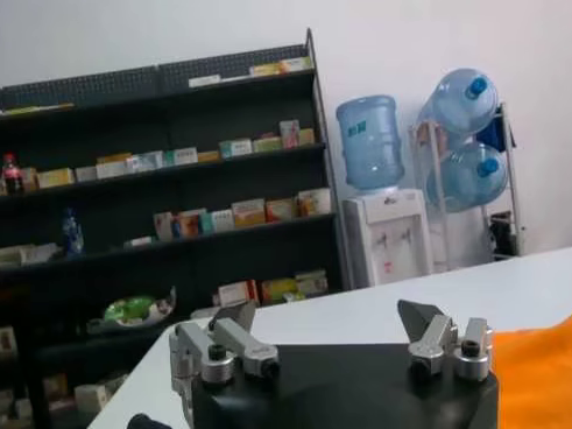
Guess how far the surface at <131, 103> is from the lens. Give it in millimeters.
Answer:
About 1668 millimeters
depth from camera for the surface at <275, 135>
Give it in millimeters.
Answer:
About 1810 millimeters
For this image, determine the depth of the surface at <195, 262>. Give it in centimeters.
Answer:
About 195.0 centimeters
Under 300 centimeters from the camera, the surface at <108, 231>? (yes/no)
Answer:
Yes
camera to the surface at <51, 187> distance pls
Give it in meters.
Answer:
About 1.712 meters
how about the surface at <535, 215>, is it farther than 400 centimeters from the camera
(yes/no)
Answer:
No
